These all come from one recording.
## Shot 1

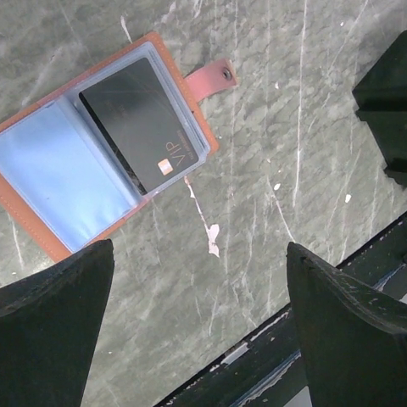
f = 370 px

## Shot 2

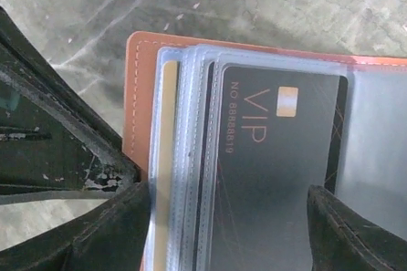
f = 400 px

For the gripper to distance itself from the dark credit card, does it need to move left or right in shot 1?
right
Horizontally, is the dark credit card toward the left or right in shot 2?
right
